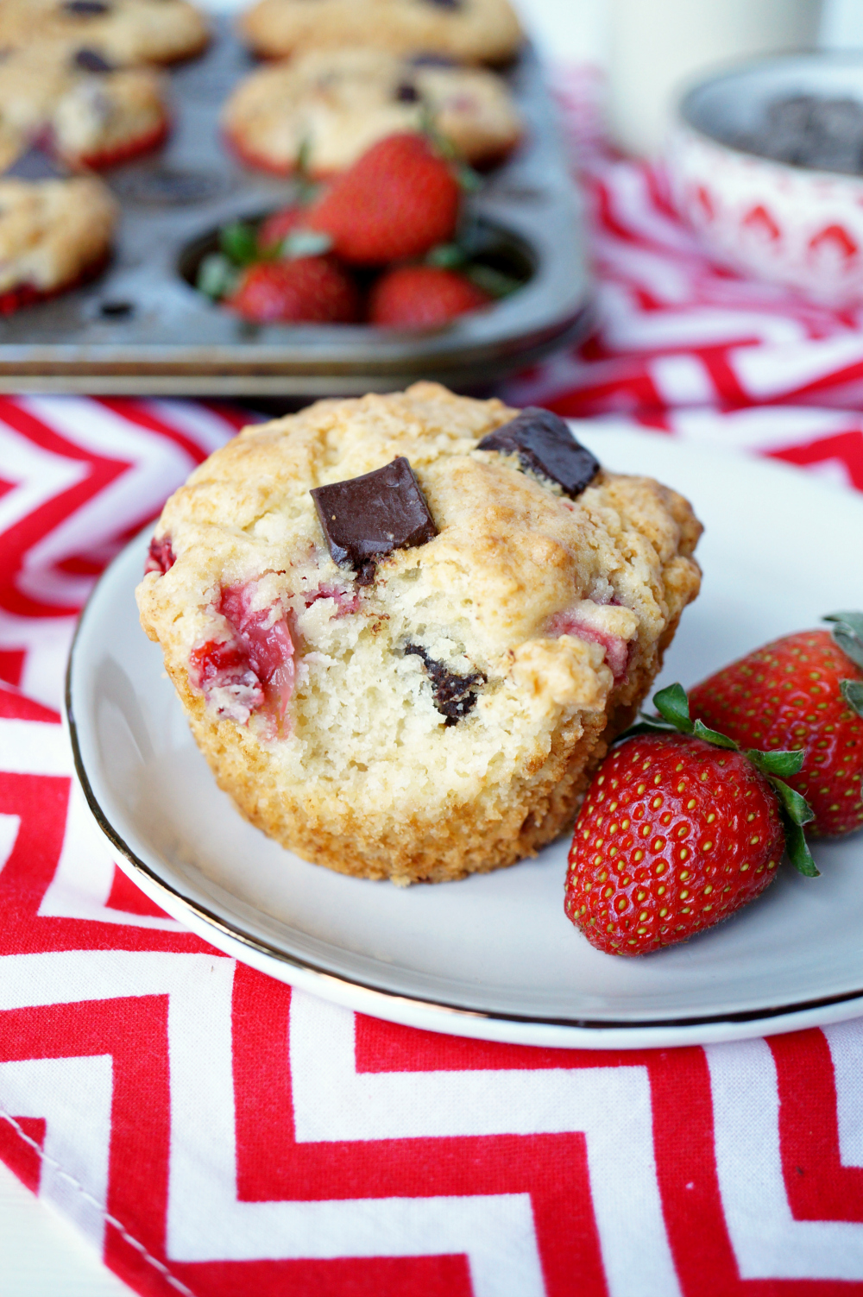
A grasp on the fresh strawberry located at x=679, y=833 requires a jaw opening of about 2.7 cm.
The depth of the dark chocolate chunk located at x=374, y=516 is 22.3 cm.
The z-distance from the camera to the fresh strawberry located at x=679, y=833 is 21.0 cm.
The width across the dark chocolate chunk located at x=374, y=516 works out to 1.5 cm.
